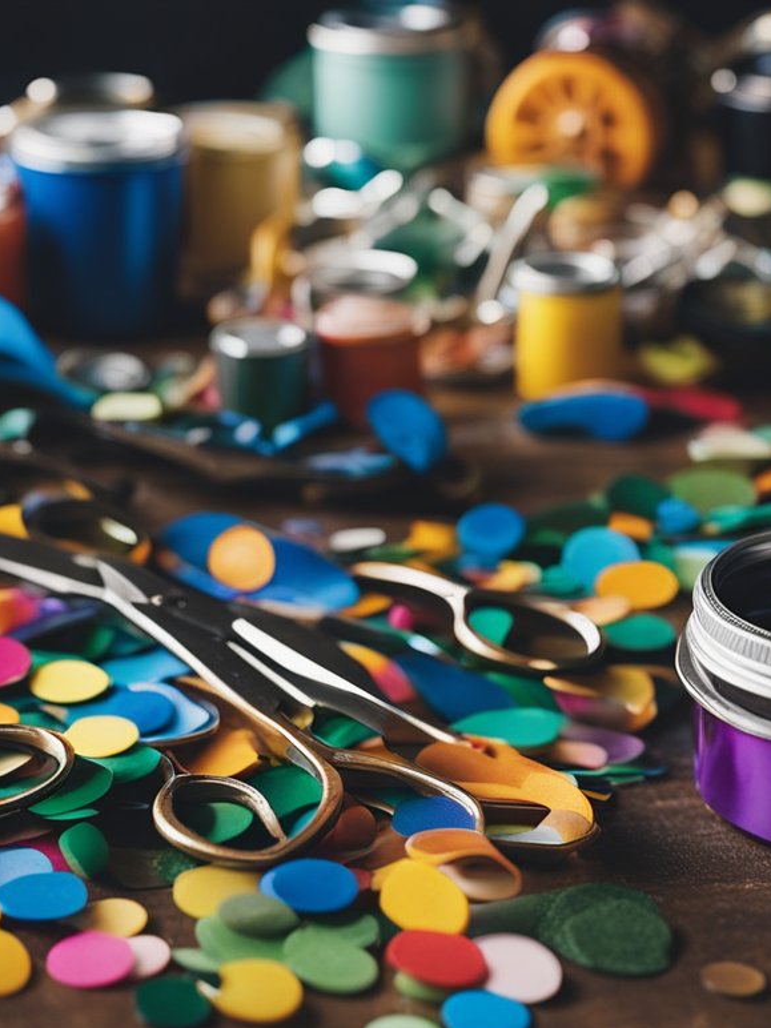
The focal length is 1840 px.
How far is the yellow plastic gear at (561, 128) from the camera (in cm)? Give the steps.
Opposite edges: (485, 122), (657, 121)
True size ≈ 9.0 cm
Size in the image = √((657 − 485)² + (122 − 121)²) = 172 px
Depth = focal length × true size ÷ size in the image = 1840 × 9.0 ÷ 172 = 96.3 cm
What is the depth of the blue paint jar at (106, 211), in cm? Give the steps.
Opposite edges: (96, 110), (96, 339)
True size ≈ 11.0 cm
Size in the image = 339 − 110 = 229 px
Depth = focal length × true size ÷ size in the image = 1840 × 11.0 ÷ 229 = 88.4 cm
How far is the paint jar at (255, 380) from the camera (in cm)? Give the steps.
Opposite edges: (265, 317), (265, 431)
True size ≈ 4.7 cm
Size in the image = 431 − 317 = 114 px
Depth = focal length × true size ÷ size in the image = 1840 × 4.7 ÷ 114 = 75.9 cm
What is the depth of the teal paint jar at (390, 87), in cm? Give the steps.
Opposite edges: (404, 5), (404, 171)
True size ≈ 8.9 cm
Size in the image = 171 − 5 = 166 px
Depth = focal length × true size ÷ size in the image = 1840 × 8.9 ÷ 166 = 98.7 cm
